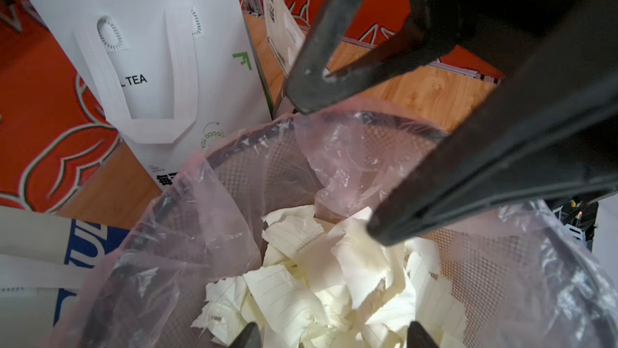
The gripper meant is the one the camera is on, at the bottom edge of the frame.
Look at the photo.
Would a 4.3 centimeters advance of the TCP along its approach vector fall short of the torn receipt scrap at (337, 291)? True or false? true
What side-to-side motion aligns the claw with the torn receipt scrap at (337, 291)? right by 0.4 centimeters
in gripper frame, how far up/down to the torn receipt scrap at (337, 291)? down by 7.0 centimeters
